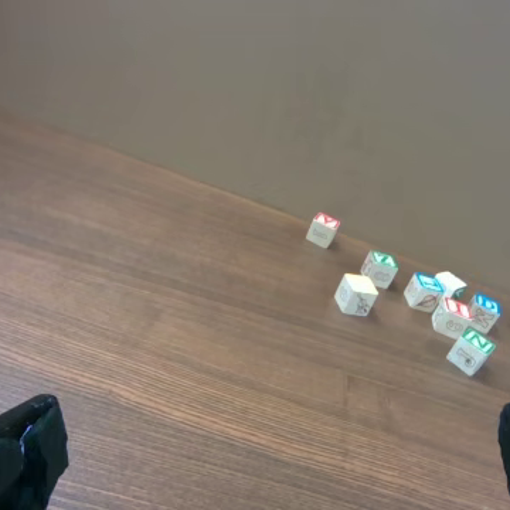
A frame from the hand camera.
- Moving the cream cube seen at [452, 319] away from the photo's centre by pushing: which side is the pusher on, left or right?
- left
- After a pan to centre the blue-faced cube seen at [424, 291] that goes twice as far as needed, on which side of centre does the blue-faced cube seen at [424, 291] end up, left or right?
- left
